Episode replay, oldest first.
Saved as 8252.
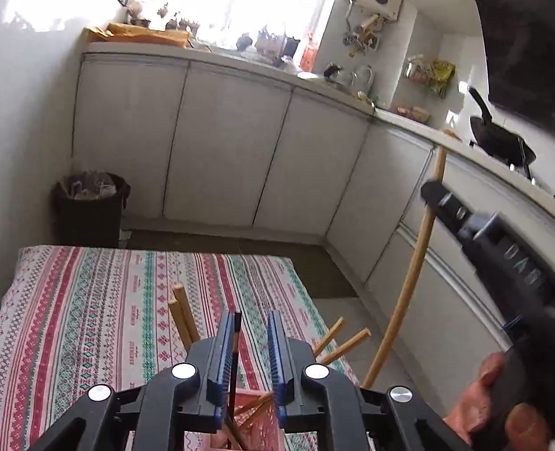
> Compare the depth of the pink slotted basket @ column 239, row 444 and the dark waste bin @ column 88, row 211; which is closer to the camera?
The pink slotted basket.
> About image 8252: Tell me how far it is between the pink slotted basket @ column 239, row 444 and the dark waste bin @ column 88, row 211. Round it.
78 cm.
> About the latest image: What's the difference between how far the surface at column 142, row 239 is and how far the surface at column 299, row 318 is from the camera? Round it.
54 cm.
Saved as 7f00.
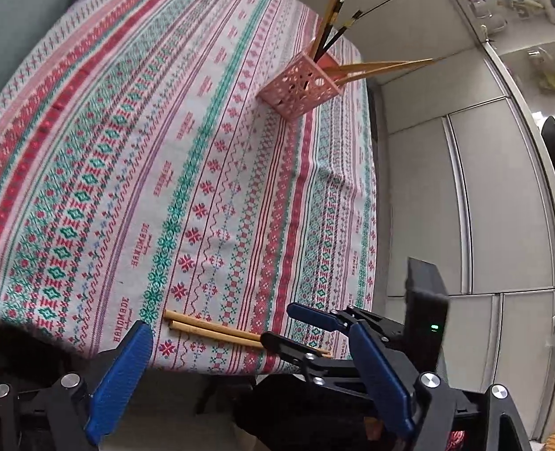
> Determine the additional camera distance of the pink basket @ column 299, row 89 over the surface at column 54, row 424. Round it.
31 cm.
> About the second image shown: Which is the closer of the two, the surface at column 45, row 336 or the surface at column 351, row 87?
The surface at column 45, row 336.
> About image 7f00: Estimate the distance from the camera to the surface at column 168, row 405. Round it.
48 cm.
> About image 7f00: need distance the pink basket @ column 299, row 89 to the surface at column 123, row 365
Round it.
37 cm.
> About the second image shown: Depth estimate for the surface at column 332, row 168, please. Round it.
44 cm.
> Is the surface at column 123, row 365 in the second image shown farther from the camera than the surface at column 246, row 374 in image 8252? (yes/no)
No.
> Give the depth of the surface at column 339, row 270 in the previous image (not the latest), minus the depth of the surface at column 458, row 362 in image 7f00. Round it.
71 cm.
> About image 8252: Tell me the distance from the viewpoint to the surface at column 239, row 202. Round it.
118 cm.
